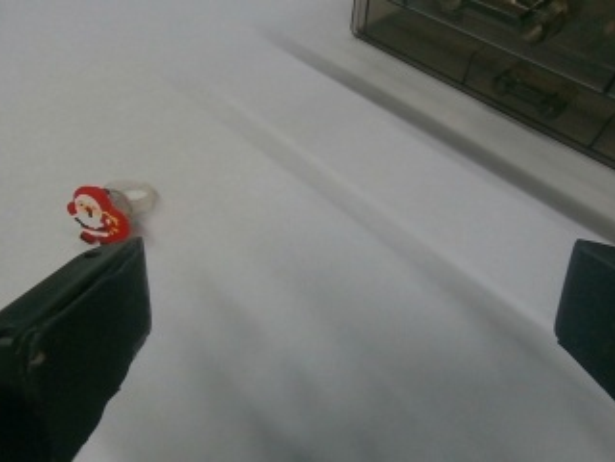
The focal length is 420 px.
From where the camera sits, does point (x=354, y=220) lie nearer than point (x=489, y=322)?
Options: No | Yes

No

